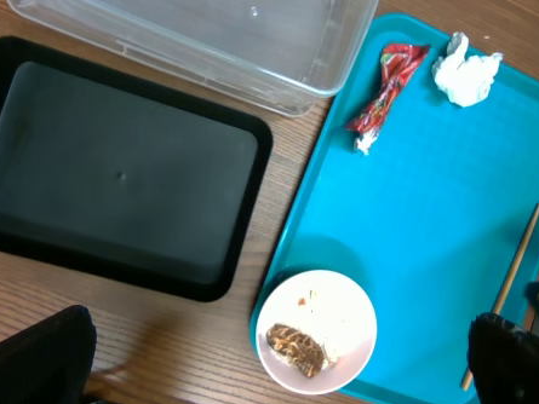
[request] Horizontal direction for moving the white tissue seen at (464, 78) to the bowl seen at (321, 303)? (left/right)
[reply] left
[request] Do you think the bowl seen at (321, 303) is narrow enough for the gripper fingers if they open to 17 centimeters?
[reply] yes
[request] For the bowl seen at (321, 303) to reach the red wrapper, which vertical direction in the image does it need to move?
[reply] up
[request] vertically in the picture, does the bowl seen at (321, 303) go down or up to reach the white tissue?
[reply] up
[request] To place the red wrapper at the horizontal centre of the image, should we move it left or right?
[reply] left
